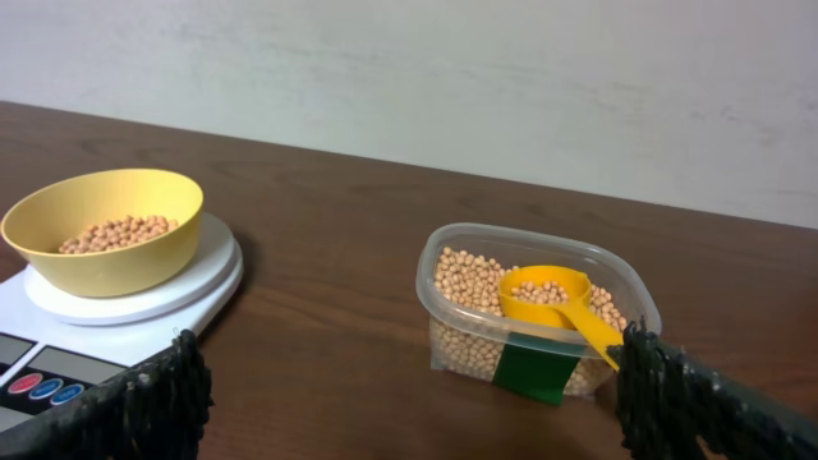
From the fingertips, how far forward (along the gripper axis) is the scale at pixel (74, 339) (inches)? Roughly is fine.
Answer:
6 in
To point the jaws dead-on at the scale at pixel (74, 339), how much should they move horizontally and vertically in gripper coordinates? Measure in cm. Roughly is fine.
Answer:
Left: 22 cm, then down: 11 cm
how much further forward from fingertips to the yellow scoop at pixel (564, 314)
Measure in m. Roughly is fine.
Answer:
0.15 m
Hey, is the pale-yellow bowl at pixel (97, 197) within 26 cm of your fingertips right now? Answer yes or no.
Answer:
No
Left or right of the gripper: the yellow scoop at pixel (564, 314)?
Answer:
Right
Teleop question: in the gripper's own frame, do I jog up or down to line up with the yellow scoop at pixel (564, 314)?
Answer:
Down
